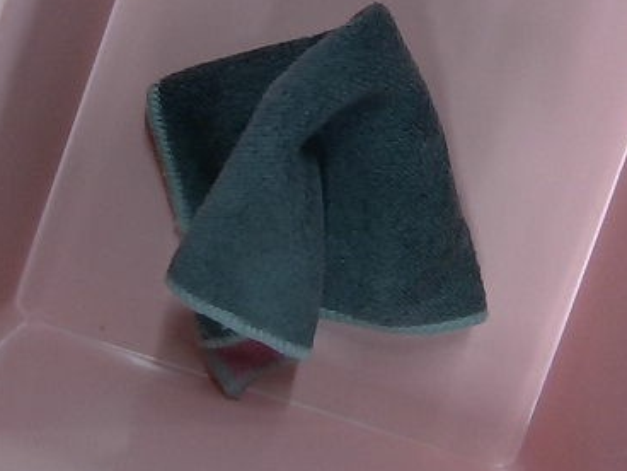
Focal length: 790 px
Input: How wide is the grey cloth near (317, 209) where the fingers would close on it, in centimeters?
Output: 10.1 cm
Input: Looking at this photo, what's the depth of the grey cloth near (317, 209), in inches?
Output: 11.2 in
